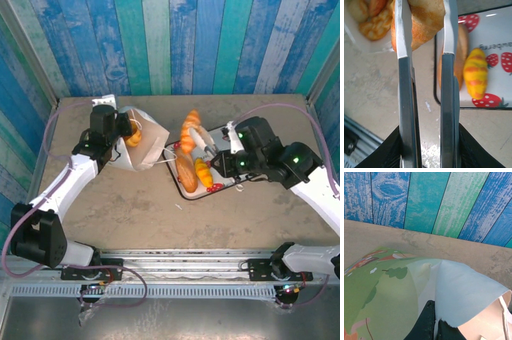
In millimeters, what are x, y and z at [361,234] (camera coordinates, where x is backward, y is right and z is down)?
(-431, -188, -62)

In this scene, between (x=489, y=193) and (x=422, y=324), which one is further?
(x=489, y=193)

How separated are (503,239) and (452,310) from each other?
20.91 inches

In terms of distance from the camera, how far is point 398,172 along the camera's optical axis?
0.368 metres

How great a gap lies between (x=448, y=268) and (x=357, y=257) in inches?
13.18

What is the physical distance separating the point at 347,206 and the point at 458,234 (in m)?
0.357

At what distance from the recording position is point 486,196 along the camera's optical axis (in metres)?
0.409

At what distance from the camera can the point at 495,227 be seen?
0.489 m

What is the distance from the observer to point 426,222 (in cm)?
48.1

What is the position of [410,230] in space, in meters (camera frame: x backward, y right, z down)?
(-0.504, -0.057, -0.086)

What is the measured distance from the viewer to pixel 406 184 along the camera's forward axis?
39.0cm

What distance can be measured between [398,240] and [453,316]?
1.290 feet

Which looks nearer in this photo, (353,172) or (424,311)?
(424,311)

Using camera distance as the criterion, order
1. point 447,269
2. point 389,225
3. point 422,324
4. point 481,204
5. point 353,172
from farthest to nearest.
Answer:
point 389,225
point 481,204
point 353,172
point 447,269
point 422,324

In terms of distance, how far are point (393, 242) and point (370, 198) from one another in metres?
0.138

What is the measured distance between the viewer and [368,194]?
1.352 feet

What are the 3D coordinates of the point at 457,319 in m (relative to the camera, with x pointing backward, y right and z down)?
(-0.068, 0.014, 0.029)

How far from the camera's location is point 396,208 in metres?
0.446

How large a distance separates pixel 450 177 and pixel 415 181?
0.088 meters

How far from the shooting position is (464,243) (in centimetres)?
49.9

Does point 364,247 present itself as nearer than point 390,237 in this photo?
Yes

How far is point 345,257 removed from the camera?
0.377 m

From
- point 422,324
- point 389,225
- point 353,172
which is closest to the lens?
point 422,324
